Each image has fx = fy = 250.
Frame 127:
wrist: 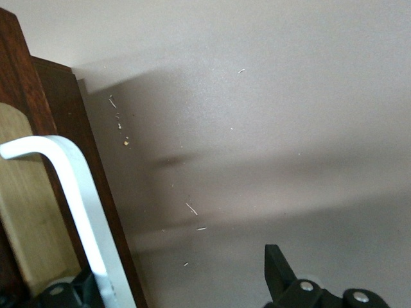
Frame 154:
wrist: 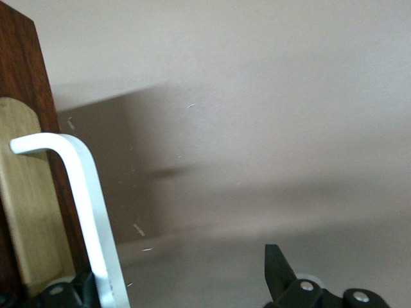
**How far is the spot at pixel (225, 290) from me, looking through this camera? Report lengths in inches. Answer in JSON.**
{"value_in": 10.7}

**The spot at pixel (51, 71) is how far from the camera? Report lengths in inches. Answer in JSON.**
{"value_in": 11.0}

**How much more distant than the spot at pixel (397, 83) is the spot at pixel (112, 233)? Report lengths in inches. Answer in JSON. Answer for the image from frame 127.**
{"value_in": 1.8}

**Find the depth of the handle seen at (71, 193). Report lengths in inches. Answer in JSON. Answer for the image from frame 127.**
{"value_in": 4.5}

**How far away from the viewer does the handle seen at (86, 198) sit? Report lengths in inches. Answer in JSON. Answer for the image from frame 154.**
{"value_in": 4.6}

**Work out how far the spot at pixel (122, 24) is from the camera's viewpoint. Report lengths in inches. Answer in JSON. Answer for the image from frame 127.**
{"value_in": 9.9}

